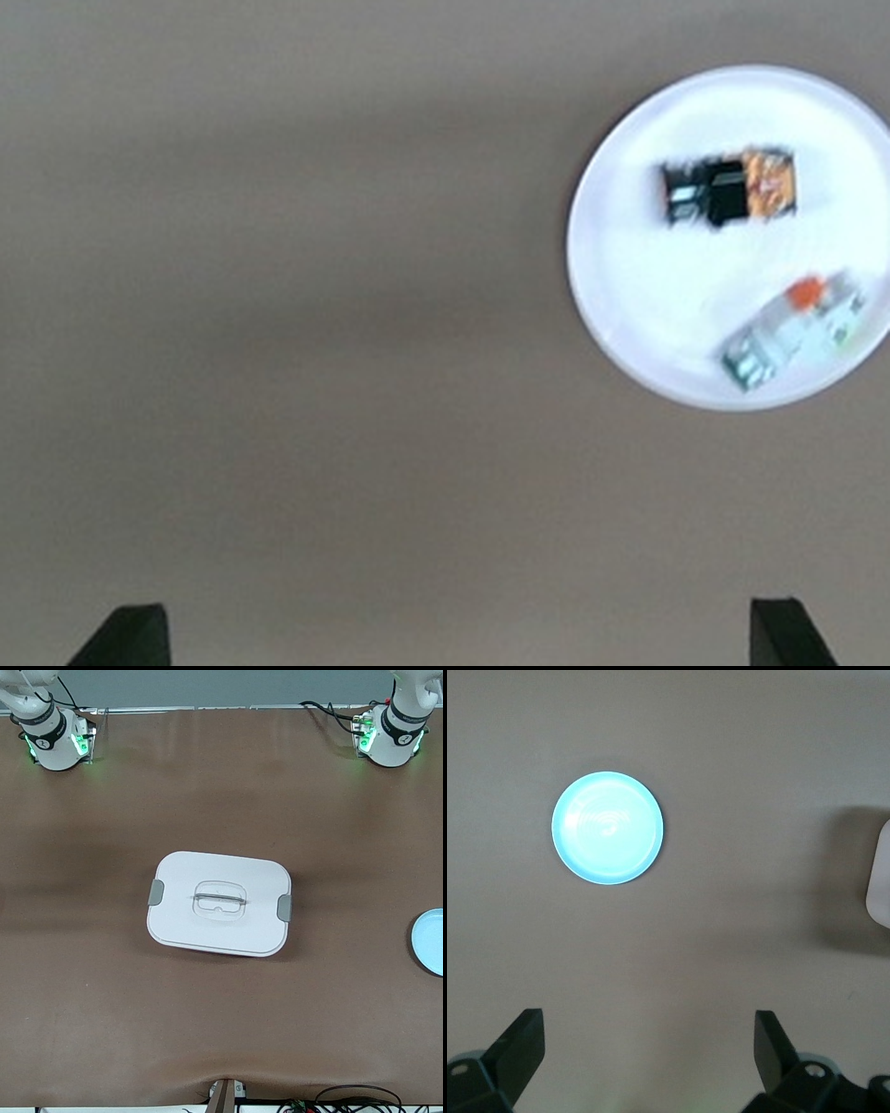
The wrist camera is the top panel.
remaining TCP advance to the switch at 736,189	13.9 inches
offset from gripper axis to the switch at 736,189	4.9 inches right, 2.2 inches up
